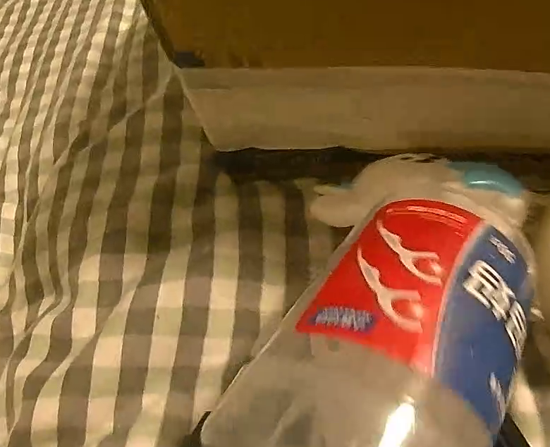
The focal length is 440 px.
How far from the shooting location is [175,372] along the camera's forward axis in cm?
12.8

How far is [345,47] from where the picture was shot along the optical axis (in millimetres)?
120

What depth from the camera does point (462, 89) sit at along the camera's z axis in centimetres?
12.6

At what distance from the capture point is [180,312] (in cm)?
14.2

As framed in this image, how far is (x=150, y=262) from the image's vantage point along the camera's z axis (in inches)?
6.16

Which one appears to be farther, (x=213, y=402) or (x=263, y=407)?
(x=213, y=402)

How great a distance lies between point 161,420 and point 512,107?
5.90 inches

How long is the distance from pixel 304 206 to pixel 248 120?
43 millimetres

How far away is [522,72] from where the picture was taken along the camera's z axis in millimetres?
115

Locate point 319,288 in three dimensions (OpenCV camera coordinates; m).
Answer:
(0.010, 0.015, 0.098)

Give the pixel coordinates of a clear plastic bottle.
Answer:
(381, 376)

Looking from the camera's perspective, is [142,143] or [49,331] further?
[142,143]

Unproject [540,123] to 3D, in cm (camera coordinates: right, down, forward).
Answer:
(9.2, -4.0, 13.2)

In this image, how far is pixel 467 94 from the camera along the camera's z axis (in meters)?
0.13

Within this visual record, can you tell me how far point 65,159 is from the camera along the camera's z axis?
8.11 inches

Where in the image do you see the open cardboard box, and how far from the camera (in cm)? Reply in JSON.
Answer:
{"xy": [444, 16], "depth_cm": 10.5}

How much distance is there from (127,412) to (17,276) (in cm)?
10.5

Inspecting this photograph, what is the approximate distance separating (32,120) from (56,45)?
8.6cm

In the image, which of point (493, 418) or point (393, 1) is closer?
point (493, 418)
